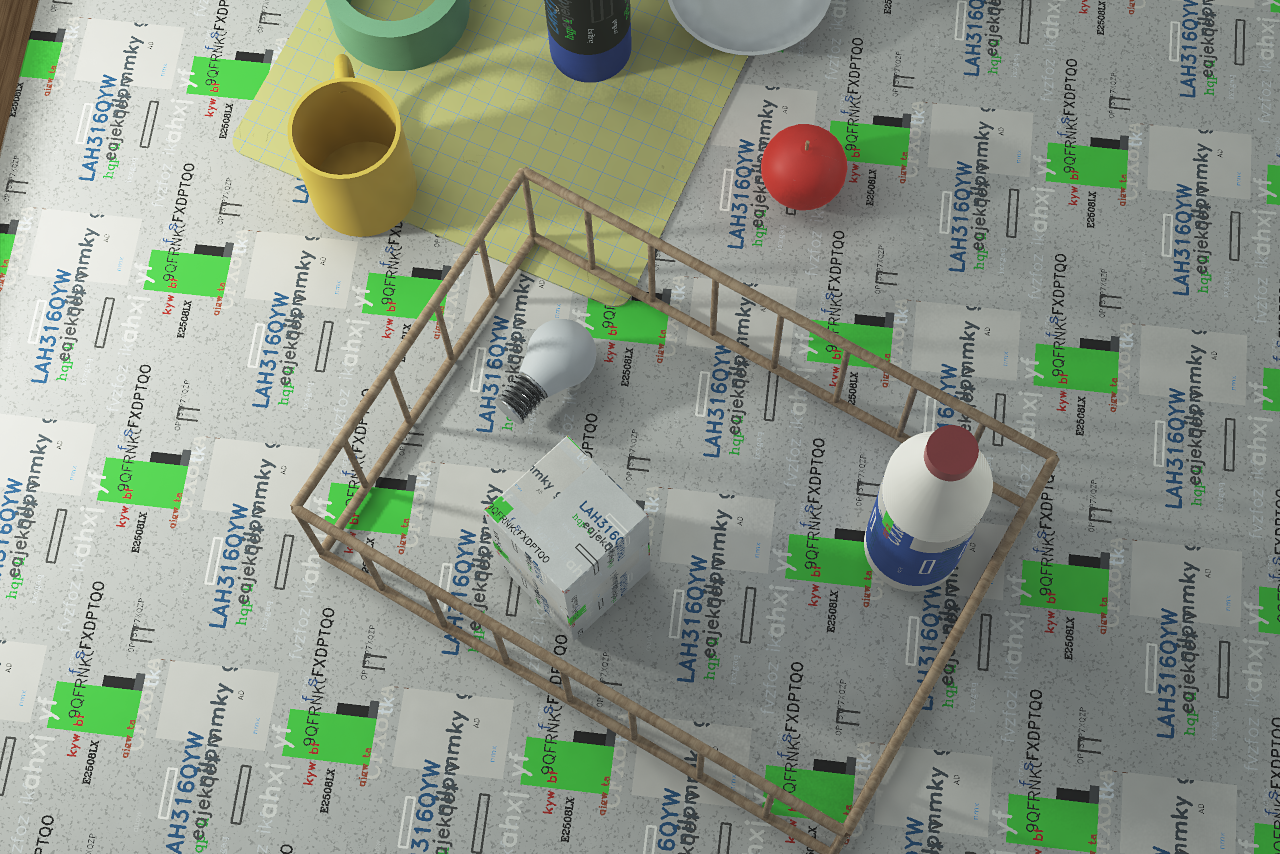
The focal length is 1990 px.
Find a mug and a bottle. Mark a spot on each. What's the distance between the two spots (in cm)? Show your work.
Mug: at (350, 143), depth ≈ 142.8 cm
Bottle: at (927, 508), depth ≈ 117.4 cm
Offset across the image ≈ 45.4 cm
Depth offset = 142.8 - 117.4 = 25.4 cm
Total distance = √(offset across the image² + depth offset²) = √(45.4² + 25.4²) = 52.0 cm
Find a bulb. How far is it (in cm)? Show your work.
Pixel: (548, 367)
Edges: (521, 423), (578, 323)
Size in the image = √((578 - 521)² + (423 - 323)²) = 115 px
Physical size ≈ 7.7 cm
Distance from the camera = focal length × physical size / size in the image = 1990 × 7.7 / 115 = 133.2 cm
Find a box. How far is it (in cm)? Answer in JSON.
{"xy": [570, 537], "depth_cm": 120.0}
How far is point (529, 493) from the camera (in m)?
1.21
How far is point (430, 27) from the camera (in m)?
1.41
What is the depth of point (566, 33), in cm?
138.8
